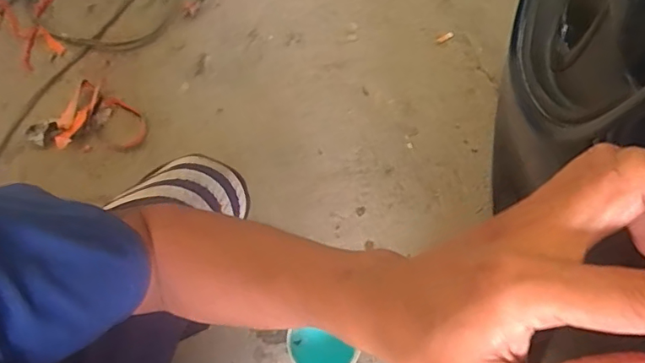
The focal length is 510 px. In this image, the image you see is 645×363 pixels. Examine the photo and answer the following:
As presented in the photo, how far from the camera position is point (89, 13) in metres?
1.108

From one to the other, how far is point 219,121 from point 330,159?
0.239 meters

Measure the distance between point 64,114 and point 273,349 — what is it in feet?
1.994

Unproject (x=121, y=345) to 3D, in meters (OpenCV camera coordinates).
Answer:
(-0.202, 0.165, 0.511)

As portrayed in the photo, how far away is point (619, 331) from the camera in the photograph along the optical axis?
174 mm

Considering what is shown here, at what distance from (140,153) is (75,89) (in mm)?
202

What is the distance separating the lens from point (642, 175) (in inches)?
6.84

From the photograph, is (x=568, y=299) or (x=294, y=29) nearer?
(x=568, y=299)

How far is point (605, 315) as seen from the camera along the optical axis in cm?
17.2

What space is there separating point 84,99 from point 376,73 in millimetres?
601

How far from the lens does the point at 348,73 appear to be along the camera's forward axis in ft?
3.592

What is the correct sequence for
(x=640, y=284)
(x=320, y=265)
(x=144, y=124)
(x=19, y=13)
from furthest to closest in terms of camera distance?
(x=19, y=13) > (x=144, y=124) > (x=320, y=265) > (x=640, y=284)

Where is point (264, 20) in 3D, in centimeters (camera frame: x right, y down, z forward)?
(-12.8, -35.6, 112.7)

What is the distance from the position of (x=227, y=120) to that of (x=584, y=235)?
898mm

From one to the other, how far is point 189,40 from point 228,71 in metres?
0.112

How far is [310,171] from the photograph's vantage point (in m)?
0.976

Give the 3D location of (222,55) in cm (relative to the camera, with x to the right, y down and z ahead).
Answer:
(-21.4, -27.0, 108.8)

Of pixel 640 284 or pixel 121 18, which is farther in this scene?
pixel 121 18

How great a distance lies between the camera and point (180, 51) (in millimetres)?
1086

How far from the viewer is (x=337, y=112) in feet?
3.418

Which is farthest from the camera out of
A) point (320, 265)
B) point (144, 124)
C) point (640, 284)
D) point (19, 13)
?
point (19, 13)

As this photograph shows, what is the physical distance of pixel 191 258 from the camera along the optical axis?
14.26 inches
